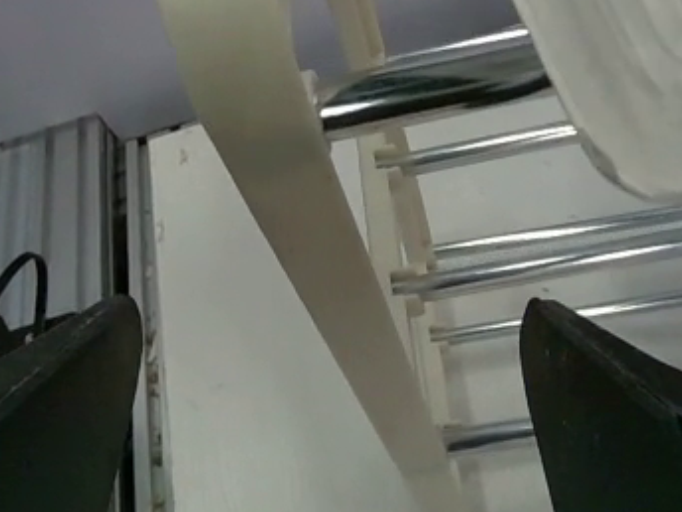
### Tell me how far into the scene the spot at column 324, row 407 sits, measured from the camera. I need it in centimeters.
47.1 centimeters.

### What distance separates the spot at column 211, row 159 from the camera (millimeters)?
596 millimeters.

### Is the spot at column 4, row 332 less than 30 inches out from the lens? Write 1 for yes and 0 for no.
1

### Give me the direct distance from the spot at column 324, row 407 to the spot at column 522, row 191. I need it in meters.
0.191 meters.

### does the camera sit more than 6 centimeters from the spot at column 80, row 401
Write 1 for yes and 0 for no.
1

